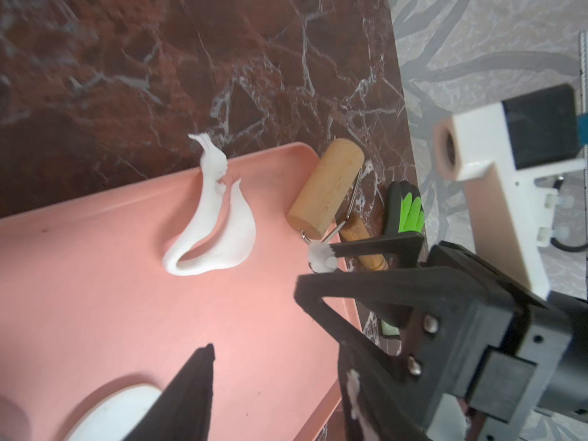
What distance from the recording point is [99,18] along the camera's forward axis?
147 mm

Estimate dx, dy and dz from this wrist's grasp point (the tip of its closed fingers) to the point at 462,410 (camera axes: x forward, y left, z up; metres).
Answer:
(0.024, -0.083, -0.030)

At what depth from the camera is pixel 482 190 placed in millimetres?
137

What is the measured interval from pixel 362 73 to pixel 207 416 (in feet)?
1.380

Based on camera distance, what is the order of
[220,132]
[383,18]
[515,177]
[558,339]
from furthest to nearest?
[383,18], [220,132], [515,177], [558,339]

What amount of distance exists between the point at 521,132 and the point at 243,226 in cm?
17.5

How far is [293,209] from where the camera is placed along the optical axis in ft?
0.771

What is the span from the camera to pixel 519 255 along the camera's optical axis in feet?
0.407

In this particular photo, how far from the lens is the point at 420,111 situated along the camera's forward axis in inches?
21.27

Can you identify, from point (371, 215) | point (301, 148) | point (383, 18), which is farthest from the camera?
point (383, 18)

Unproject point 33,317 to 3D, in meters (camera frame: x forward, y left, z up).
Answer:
(0.119, 0.138, -0.048)

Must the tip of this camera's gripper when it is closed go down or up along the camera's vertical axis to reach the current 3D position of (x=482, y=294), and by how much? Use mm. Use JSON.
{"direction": "up", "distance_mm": 23}

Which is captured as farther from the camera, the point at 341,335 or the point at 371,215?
the point at 371,215

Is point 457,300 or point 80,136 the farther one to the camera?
point 80,136

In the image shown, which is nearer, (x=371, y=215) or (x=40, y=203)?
(x=40, y=203)

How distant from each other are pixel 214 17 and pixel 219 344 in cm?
25.6

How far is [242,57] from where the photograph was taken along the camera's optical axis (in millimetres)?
225

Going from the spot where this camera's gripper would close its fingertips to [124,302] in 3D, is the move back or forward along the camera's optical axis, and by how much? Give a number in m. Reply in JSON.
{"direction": "forward", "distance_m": 0.054}

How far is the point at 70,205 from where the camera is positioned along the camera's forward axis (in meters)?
0.124

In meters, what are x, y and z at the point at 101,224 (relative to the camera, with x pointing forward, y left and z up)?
(0.142, 0.118, -0.002)

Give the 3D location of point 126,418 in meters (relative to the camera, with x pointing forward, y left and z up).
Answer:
(0.142, 0.102, -0.113)

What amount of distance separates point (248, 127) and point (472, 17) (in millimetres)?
477

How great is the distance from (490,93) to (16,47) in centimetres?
61.4

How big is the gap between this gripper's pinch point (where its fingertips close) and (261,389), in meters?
0.159

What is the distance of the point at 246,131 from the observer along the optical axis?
0.740 feet

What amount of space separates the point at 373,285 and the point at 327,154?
0.159 m

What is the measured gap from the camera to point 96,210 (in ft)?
0.458
